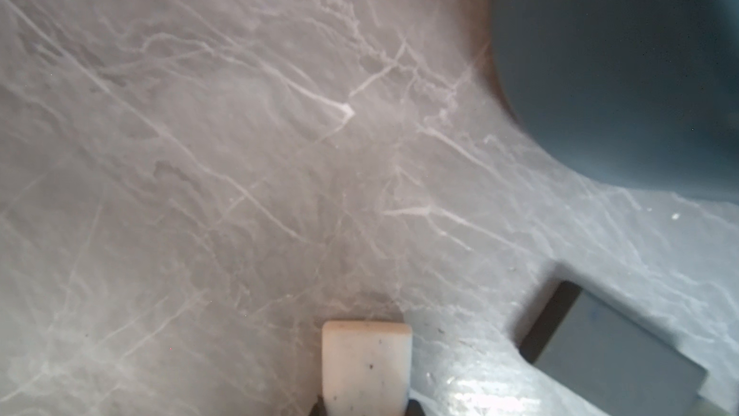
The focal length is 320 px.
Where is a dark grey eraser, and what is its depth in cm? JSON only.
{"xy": [586, 344], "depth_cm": 8.8}
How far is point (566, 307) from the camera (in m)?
0.09
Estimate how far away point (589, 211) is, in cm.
9.3
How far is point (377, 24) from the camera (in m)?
0.09
